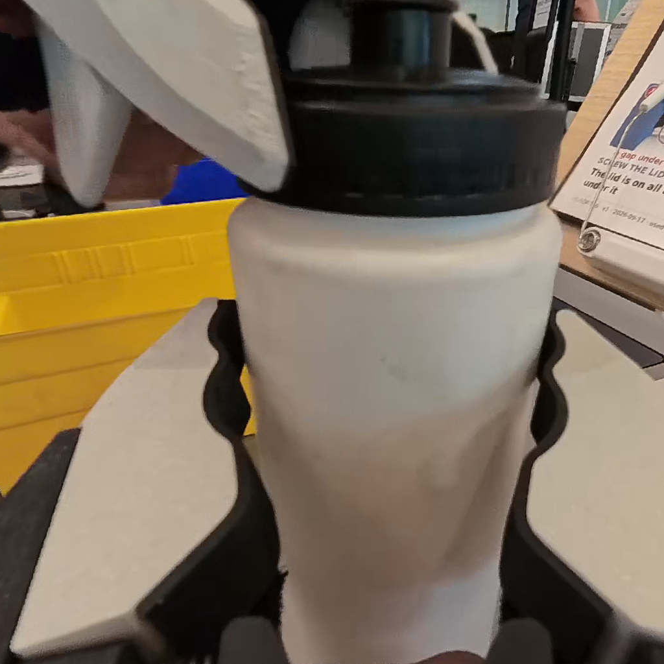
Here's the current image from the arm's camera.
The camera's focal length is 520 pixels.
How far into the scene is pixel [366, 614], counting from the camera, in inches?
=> 4.9in
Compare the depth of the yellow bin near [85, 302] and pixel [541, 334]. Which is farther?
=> the yellow bin near [85, 302]
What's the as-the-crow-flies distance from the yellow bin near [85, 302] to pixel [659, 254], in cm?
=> 41.8cm
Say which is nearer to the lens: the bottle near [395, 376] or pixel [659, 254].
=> the bottle near [395, 376]
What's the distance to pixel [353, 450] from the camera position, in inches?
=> 4.1in
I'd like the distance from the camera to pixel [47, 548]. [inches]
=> 2.8in
